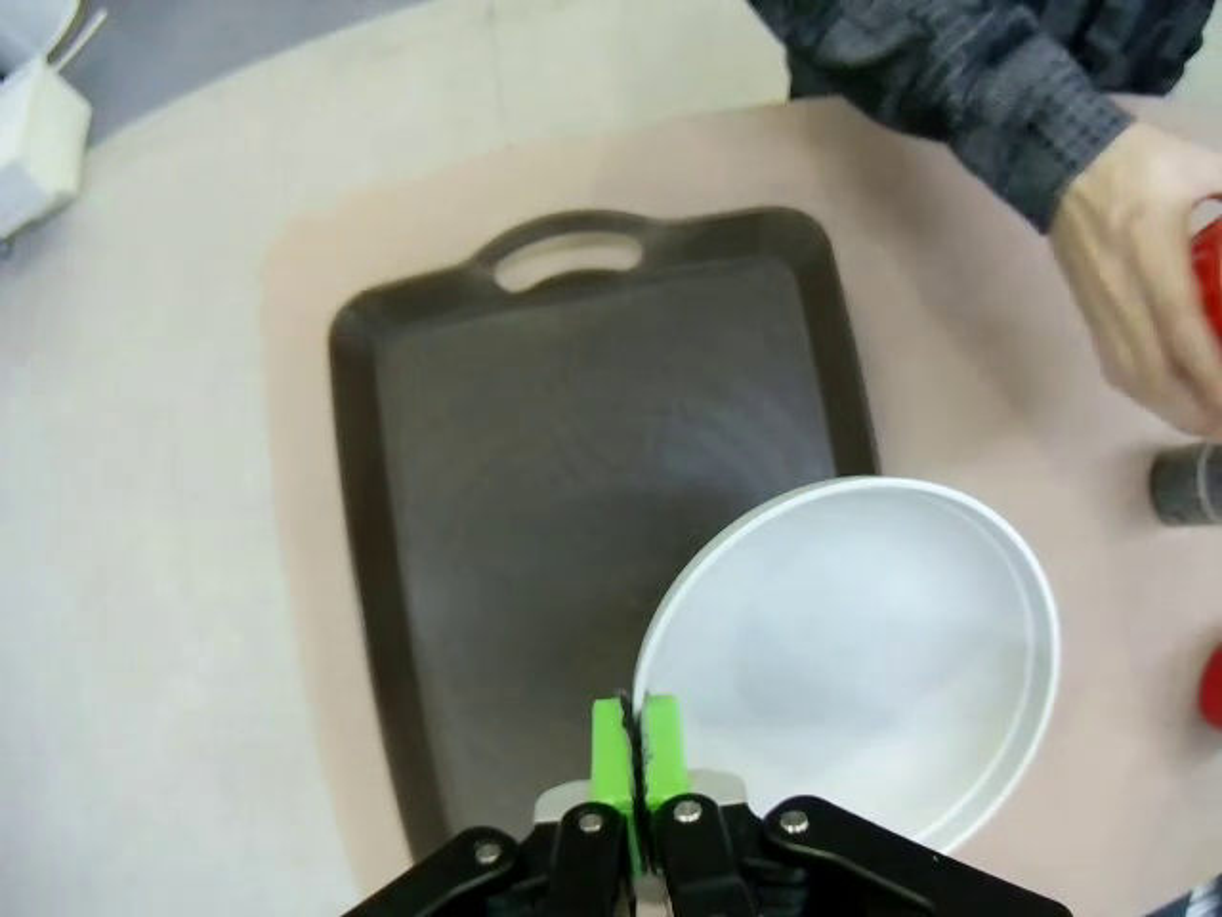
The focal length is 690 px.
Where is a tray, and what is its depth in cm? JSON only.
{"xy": [548, 440], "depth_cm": 37.8}
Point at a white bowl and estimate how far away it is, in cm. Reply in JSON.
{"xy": [854, 648], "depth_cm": 15.9}
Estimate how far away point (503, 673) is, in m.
0.37
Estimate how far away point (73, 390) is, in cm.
138.8
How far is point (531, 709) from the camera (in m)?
0.37
